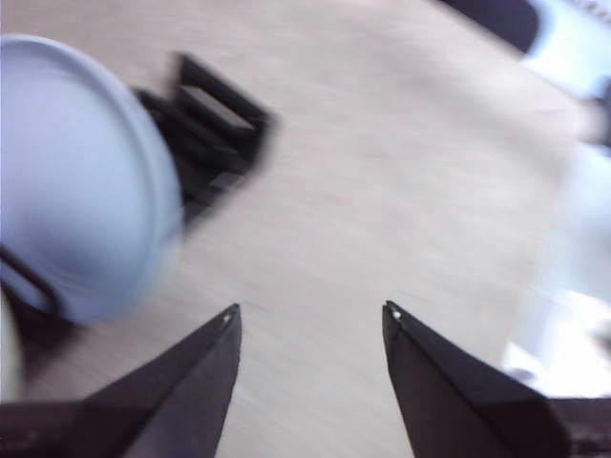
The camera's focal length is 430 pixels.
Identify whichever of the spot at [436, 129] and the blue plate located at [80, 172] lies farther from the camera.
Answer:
The spot at [436, 129] is more distant.
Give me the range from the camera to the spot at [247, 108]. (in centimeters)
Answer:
Approximately 40.9 centimeters.
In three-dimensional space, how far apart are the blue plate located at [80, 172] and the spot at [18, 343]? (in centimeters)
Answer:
About 13.8 centimeters.
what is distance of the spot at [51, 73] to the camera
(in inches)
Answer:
Roughly 11.3 inches.
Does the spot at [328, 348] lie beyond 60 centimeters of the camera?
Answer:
no
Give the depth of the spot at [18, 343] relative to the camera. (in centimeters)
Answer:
Maybe 31.9 centimeters.
